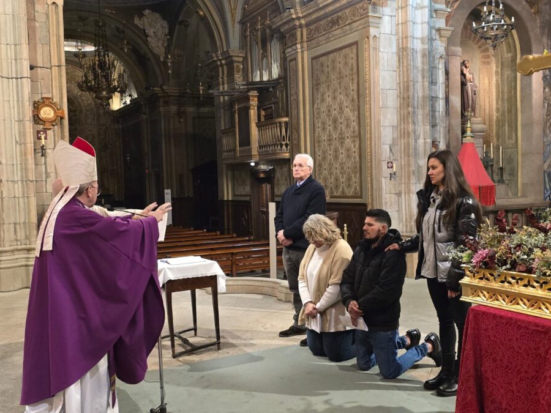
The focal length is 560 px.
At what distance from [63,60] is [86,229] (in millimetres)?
7170

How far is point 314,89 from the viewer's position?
11813 mm

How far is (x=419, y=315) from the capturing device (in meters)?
6.43

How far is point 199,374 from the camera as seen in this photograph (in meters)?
4.66

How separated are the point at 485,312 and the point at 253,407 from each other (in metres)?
1.94

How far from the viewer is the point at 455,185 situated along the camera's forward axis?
380cm

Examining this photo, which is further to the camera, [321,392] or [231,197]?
[231,197]

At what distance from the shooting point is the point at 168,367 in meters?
4.89

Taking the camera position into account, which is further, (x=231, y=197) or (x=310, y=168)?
(x=231, y=197)

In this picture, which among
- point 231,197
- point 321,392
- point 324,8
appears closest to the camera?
point 321,392

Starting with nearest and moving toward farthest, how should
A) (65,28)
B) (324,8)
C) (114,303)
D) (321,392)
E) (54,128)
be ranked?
(114,303), (321,392), (54,128), (324,8), (65,28)

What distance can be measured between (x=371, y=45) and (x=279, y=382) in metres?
7.16

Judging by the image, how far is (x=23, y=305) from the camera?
7745mm

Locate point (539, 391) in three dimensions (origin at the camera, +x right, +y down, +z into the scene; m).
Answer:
(1.16, 0.81, 2.44)

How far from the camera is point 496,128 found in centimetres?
1205

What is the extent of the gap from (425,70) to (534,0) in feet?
12.5

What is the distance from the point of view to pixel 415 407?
3742 mm

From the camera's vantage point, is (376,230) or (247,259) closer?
(376,230)

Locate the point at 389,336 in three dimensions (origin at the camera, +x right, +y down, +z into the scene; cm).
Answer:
(86, 99, 424)

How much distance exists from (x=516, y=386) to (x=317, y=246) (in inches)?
97.9

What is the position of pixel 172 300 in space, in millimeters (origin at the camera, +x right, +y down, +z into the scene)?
(-1422, 1300, 7822)

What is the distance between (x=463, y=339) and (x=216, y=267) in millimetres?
2759

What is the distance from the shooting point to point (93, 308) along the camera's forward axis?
10.4 feet
